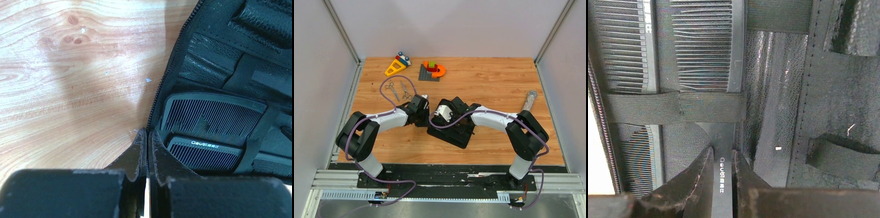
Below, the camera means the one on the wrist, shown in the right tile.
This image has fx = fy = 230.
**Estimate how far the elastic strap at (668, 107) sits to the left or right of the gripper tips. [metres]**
0.03 m to the left

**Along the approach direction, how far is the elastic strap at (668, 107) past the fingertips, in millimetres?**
10 mm

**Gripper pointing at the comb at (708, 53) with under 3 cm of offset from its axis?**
no

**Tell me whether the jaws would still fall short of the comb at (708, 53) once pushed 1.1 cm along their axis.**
yes

